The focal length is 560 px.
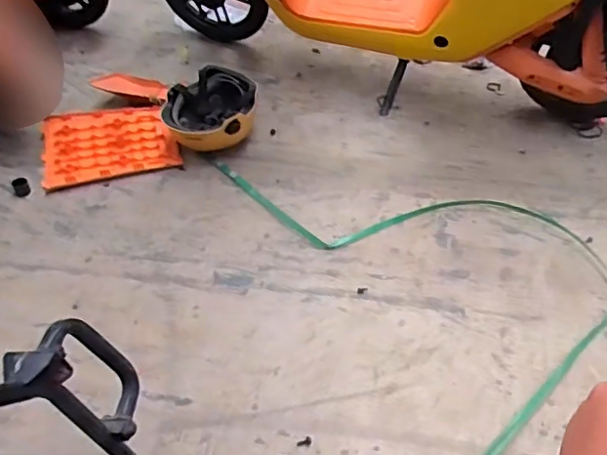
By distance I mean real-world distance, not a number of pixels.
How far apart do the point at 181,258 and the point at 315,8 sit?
806 millimetres

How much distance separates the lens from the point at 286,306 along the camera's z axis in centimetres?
116.7

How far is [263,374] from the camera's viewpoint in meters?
1.04

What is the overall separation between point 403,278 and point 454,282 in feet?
0.37

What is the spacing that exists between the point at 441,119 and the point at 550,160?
34.0 centimetres

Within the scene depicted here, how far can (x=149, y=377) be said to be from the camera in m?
1.01

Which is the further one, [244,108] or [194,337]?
[244,108]

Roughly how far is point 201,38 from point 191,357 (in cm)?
127.7

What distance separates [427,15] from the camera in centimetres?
149.4

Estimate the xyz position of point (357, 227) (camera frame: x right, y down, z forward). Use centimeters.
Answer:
(12.9, 0.1, 132.9)

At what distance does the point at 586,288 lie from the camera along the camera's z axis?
47.61 inches

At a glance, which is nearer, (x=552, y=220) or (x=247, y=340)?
(x=247, y=340)

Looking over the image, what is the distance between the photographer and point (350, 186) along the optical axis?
1.44 meters

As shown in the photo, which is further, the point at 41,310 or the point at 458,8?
the point at 458,8

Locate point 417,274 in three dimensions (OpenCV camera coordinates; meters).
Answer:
(0.251, 0.104, 1.223)

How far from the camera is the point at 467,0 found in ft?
4.81

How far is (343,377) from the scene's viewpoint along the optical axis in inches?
40.73

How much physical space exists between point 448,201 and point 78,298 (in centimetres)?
88.2

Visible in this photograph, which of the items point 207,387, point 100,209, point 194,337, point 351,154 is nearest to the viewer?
point 207,387

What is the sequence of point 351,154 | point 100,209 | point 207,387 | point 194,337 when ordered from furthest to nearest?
point 351,154, point 100,209, point 194,337, point 207,387

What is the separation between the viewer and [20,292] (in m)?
1.15

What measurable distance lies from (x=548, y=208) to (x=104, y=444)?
1193 mm

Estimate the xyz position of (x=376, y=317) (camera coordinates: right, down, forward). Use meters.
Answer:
(0.148, 0.183, 1.128)
